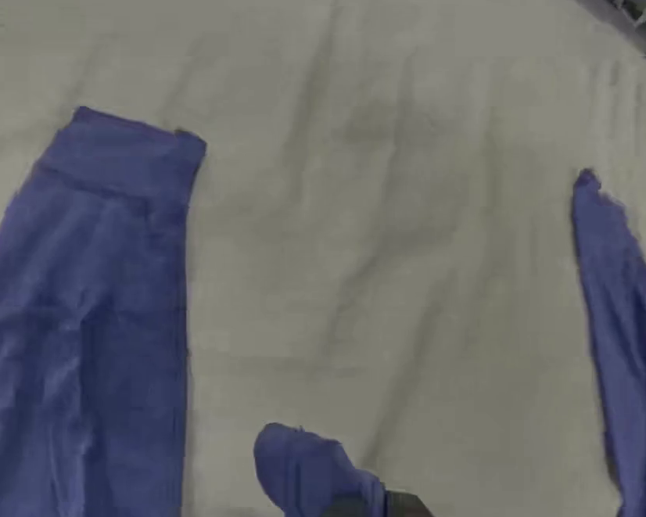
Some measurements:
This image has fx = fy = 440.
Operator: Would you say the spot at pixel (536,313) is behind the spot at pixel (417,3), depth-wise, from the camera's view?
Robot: no
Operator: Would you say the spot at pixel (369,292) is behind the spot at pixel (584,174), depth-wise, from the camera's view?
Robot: no
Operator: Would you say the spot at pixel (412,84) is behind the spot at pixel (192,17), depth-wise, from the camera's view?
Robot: yes
